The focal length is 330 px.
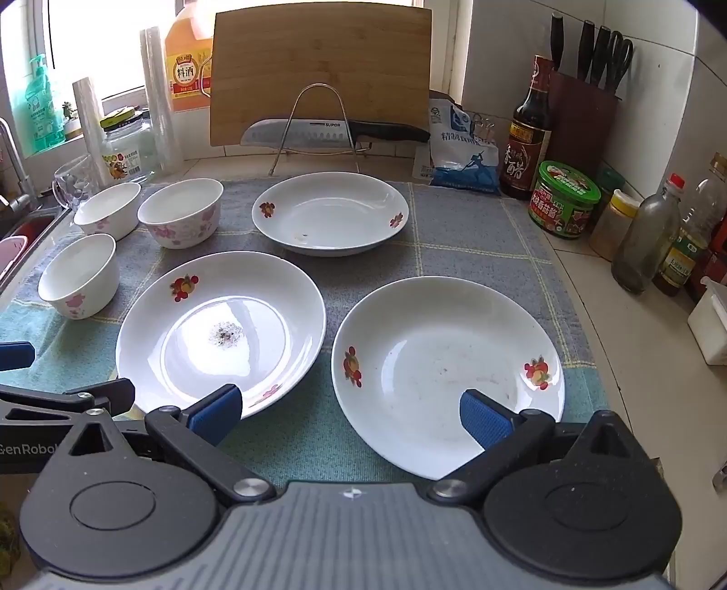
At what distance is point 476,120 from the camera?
0.47 meters

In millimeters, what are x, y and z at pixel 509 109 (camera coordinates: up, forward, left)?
(362, 478, -281)

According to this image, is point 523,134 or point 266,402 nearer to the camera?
point 266,402

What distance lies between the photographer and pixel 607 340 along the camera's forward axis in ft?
0.95

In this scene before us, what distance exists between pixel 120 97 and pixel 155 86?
30.1 centimetres

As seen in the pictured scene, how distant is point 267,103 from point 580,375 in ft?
1.82

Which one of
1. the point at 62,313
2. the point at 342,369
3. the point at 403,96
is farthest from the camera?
the point at 403,96

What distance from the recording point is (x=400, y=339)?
0.920 ft

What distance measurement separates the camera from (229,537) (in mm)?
41

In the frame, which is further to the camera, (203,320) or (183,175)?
(183,175)

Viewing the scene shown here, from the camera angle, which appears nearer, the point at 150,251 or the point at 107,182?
the point at 150,251

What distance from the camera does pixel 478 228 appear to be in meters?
0.41

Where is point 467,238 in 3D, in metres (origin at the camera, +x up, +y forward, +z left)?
(0.091, 0.395, -0.143)

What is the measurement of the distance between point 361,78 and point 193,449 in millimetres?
542

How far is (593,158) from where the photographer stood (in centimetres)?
40.9

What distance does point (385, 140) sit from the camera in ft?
1.56

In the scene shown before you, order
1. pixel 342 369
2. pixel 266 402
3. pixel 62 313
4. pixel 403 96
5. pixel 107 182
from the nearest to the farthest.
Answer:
1. pixel 266 402
2. pixel 342 369
3. pixel 62 313
4. pixel 403 96
5. pixel 107 182

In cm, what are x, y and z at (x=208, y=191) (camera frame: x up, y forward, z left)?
(15.4, 39.0, 18.5)

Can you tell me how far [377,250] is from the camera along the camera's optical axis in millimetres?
372

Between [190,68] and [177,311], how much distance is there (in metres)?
0.49

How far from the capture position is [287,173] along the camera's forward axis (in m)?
0.51

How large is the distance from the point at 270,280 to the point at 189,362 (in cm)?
10.6

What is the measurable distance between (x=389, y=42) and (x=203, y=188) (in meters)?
0.36
